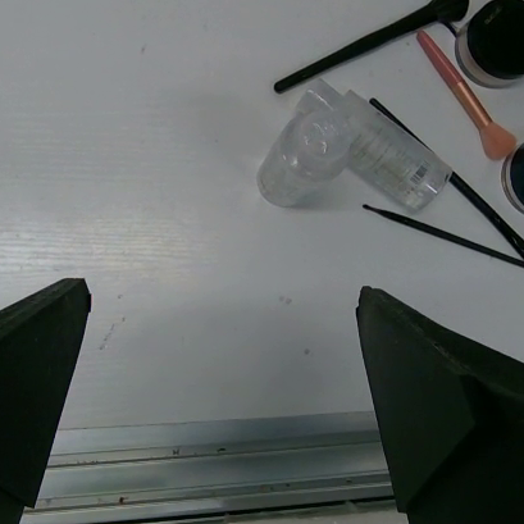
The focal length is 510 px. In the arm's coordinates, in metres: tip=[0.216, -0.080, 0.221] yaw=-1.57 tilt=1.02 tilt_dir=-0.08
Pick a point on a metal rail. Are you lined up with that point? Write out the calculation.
Metal rail: pixel (213, 464)
Going straight down, the gripper lands at: (195, 299)
Gap right in the picture ≈ 0.016 m
Gap up in the picture ≈ -0.120 m
Picture right, in the arm's axes = (cos(yaw), sin(yaw)) = (cos(-1.57), sin(-1.57)) = (0.001, -1.000)
Picture up, in the arm's axes = (-sin(yaw), cos(yaw)) = (1.000, 0.001)
Move = gap right × picture right + gap up × picture up = 0.016 × (0.001, -1.000) + (-0.120) × (1.000, 0.001) = (-0.120, -0.016) m
New position = tip + move = (0.216, -0.080) + (-0.120, -0.016) = (0.096, -0.096) m
Distance to move = √((-0.120)² + (-0.016)²) = 0.121 m
Lined up (within 0.02 m)? 0.121 ≥ 0.02, so no
